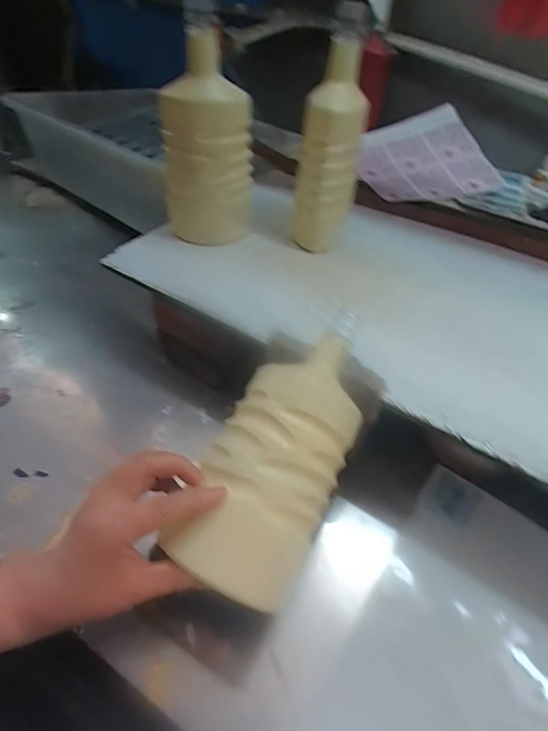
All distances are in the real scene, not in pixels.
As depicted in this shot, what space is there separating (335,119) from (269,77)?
53.9 cm

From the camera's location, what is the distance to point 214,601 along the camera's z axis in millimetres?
379

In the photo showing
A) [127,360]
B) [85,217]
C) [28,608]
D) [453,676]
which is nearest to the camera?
[28,608]

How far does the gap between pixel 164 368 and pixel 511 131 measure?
2.429 feet

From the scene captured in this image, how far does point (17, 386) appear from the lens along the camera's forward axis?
51.3cm

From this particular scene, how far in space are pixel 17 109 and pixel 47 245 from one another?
0.657ft

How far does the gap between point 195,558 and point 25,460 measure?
10.70 inches

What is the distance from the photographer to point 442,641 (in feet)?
1.271

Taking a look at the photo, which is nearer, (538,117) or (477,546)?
(477,546)

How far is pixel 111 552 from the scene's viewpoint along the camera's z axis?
27.4 cm

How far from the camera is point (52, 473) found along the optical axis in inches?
17.51

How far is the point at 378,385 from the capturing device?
37.1cm

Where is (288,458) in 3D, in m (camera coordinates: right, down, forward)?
(0.011, 0.072, 0.315)

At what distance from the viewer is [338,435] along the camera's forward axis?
0.341m

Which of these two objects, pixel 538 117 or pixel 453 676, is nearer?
pixel 453 676

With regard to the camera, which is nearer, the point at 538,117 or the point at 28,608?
the point at 28,608

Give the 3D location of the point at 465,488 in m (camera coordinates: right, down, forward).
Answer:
(0.201, 0.128, 0.429)

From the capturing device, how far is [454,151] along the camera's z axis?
0.726 metres

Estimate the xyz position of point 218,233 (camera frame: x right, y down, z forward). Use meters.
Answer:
(-0.080, -0.190, 0.587)

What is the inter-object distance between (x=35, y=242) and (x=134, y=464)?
1.903 feet

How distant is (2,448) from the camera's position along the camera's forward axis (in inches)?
18.03

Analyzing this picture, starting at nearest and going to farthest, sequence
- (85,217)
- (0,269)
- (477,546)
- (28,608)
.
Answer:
(28,608) < (477,546) < (0,269) < (85,217)

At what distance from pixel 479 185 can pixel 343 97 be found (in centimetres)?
36.9
